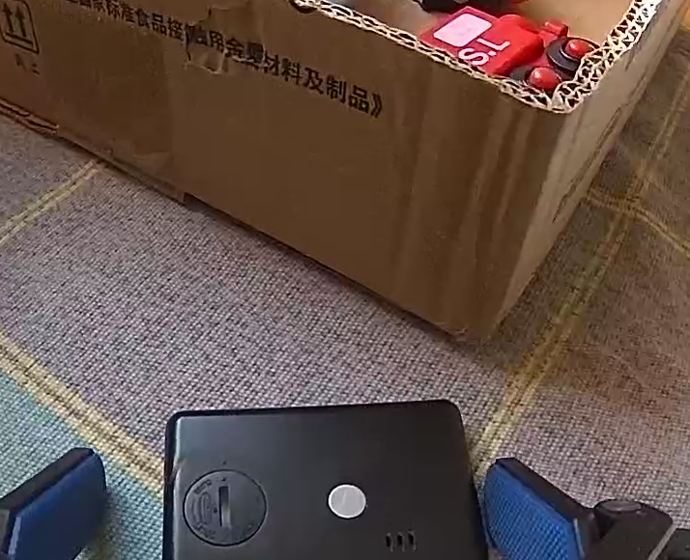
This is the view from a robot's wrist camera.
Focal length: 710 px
Question: The flat black timer @ x=328, y=516 — depth? Use m. Tell me briefly.
Answer: The camera is 0.135 m from the flat black timer @ x=328, y=516.

Question: Depth estimate for the spot at x=344, y=339, please. Use m. Tell me briefly.
Answer: It's roughly 0.184 m from the lens.

Question: please estimate depth for the spot at x=481, y=272
Use m. Tell me briefly.
Answer: About 0.159 m from the camera.

Question: How far is the box @ x=323, y=120 from where the picture was taken? Use m. Tell me briefly.
Answer: That's 0.155 m.

Question: From the box @ x=323, y=120, how far is the flat black timer @ x=328, y=516? Use m. Tell me briefly.
Answer: The distance is about 0.083 m.

